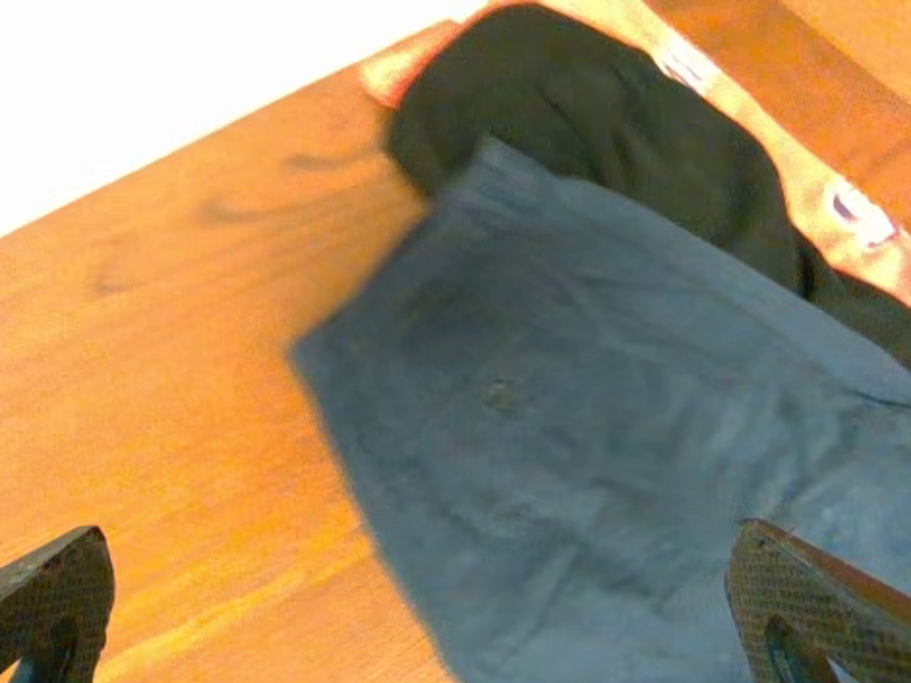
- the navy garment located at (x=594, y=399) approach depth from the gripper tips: 9 inches
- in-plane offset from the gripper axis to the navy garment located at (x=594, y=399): right: 4 inches and down: 4 inches
